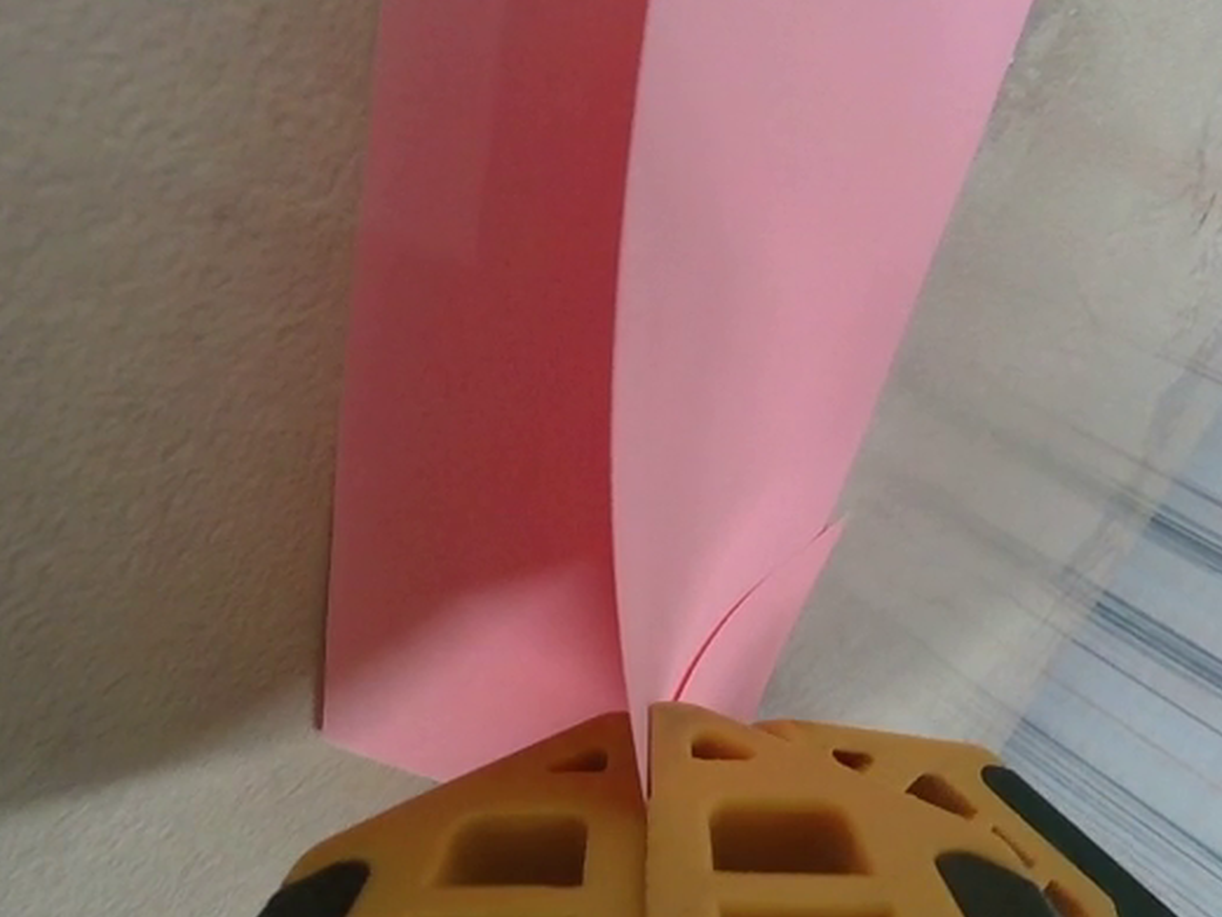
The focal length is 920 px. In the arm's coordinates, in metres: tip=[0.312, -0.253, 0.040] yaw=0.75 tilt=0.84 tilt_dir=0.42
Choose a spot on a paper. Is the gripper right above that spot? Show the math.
Paper: pixel (683, 97)
Spot straight below the gripper: (514, 635)
Gap right in the image ≈ 0.026 m
Gap up in the image ≈ 0.055 m
Image right, in the arm's axes = (cos(yaw), sin(yaw)) = (cos(0.75), sin(0.75)) = (0.732, 0.682)
Image up, in the arm's axes = (-sin(yaw), cos(yaw)) = (-0.682, 0.732)
Move = gap right · image right + gap up · image up = 0.026 · (0.732, 0.682) + 0.055 · (-0.682, 0.732) = (-0.018, 0.058) m
Target = tip + move = (0.312, -0.253) + (-0.018, 0.058) = (0.294, -0.195) m
Distance to move = √((-0.018)² + 0.058²) = 0.061 m
Lined up (within 0.02 m)? 0.061 ≥ 0.02, so no
